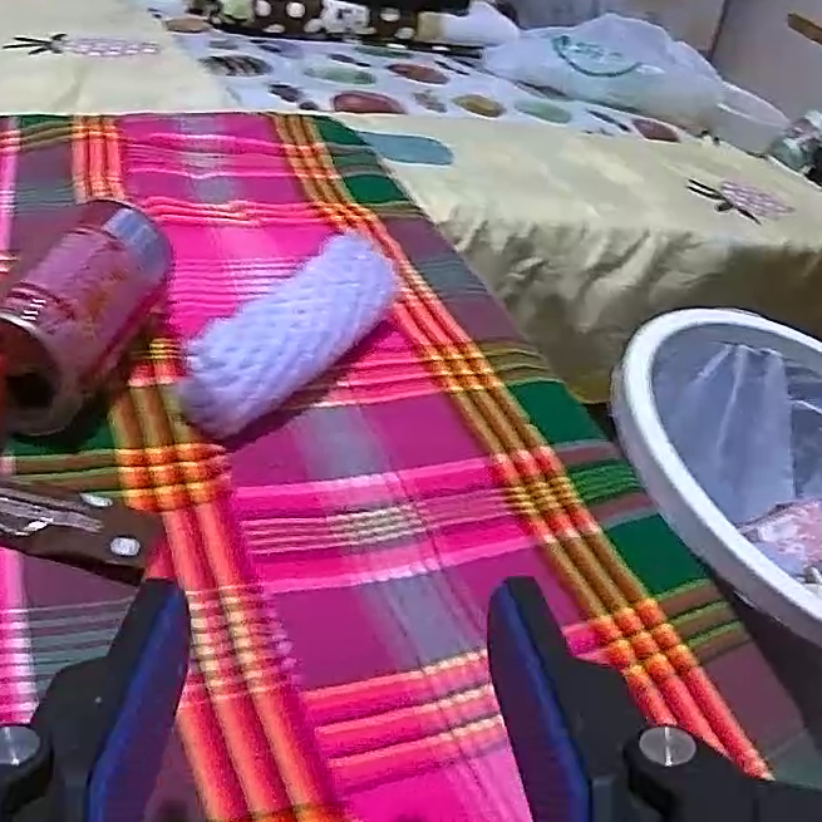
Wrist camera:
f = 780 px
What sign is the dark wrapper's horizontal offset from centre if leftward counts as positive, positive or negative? Positive.
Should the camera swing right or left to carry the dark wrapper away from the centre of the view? Right.
